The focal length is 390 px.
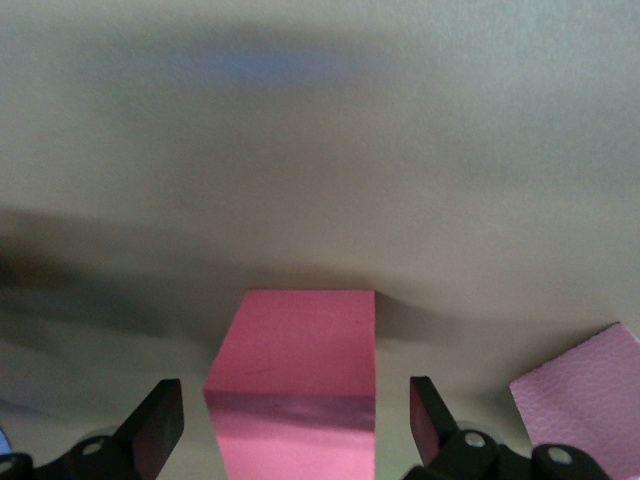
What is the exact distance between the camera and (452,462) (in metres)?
0.094

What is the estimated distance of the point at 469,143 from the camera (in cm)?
13.7

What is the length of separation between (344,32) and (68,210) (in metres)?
0.138

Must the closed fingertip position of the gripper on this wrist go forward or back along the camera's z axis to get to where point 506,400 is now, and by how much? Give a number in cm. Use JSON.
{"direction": "forward", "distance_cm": 3.2}

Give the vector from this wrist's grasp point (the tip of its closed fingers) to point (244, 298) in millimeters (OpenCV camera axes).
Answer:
(-24, -34, 11)

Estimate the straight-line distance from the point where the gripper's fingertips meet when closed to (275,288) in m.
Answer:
0.042

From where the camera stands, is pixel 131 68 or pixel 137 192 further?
pixel 137 192

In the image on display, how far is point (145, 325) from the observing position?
19.9 cm

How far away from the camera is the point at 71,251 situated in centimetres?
18.1

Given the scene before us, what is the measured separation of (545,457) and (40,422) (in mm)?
298

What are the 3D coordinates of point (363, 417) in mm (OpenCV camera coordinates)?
(13, 57, 124)

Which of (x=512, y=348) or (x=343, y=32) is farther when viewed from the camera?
(x=512, y=348)

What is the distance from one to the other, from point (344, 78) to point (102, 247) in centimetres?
13.2

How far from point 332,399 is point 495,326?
92mm

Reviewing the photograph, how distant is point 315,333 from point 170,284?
80 mm

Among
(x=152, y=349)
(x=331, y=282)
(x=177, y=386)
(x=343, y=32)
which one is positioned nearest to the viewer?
(x=343, y=32)

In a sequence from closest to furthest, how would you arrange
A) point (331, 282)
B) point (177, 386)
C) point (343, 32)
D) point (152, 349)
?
point (343, 32) < point (177, 386) < point (331, 282) < point (152, 349)

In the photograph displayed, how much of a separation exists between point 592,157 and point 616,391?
91 millimetres

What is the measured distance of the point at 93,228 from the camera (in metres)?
0.173

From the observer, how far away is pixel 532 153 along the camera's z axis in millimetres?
136

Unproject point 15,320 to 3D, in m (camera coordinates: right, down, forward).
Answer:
(-0.167, 0.043, 0.208)

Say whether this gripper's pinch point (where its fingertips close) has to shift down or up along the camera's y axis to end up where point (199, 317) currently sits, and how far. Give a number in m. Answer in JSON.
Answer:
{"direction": "up", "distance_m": 0.022}

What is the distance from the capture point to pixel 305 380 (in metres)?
0.128

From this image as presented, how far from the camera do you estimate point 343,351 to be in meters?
0.139

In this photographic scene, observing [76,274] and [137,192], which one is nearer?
[137,192]

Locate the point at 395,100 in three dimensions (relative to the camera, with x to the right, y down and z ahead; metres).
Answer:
(0.025, -0.049, 0.133)

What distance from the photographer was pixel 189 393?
222mm
